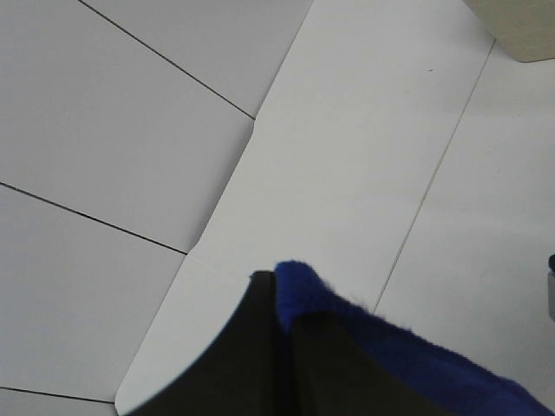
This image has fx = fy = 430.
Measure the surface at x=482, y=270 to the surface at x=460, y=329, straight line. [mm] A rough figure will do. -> 80 mm.
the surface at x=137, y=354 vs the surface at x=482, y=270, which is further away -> The surface at x=137, y=354.
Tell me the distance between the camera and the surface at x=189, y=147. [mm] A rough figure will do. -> 1097 mm.
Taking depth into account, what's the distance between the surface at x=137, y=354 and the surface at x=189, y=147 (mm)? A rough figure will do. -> 545 mm.
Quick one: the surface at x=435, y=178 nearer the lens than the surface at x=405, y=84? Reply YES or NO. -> YES.
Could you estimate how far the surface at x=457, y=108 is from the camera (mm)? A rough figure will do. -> 691 mm.
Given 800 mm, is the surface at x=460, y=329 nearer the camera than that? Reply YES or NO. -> YES.
